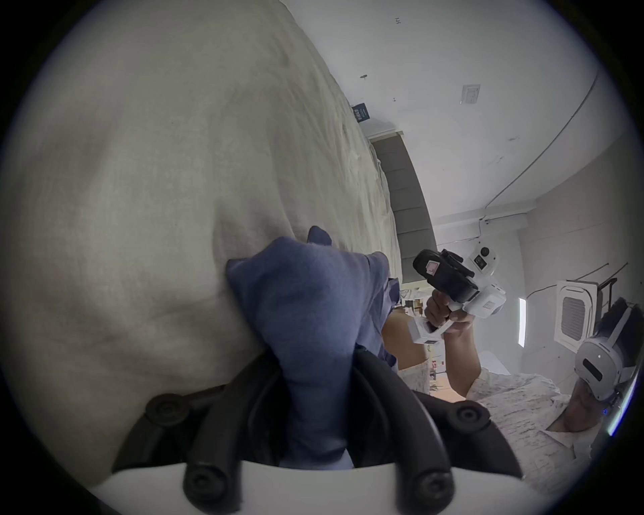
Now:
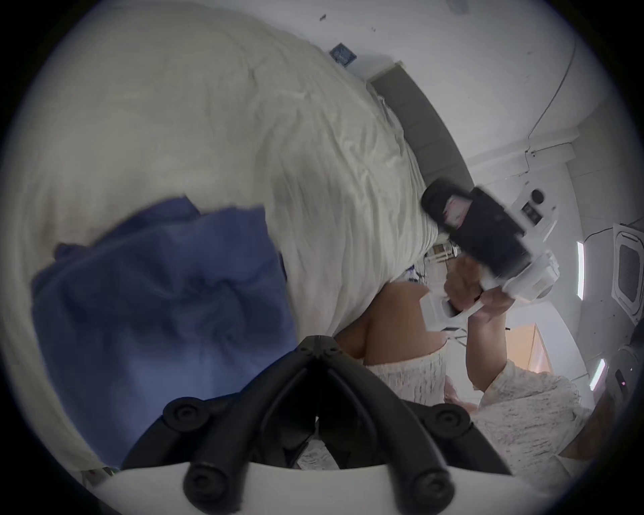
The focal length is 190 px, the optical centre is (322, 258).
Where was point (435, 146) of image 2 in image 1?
[412, 211]
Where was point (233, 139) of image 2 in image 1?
[350, 188]
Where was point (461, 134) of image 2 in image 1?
[427, 199]
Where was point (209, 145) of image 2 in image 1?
[345, 187]
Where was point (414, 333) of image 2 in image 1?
[409, 347]
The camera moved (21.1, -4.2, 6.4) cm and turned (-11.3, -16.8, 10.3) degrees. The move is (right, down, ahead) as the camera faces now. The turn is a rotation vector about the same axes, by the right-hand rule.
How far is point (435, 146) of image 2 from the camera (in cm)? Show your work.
In image 1: (412, 211)
Lens distortion: too large to triangulate
Depth ≈ 78.4 cm
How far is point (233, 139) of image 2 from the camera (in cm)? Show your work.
In image 1: (350, 188)
Lens distortion: too large to triangulate
Depth ≈ 18.7 cm
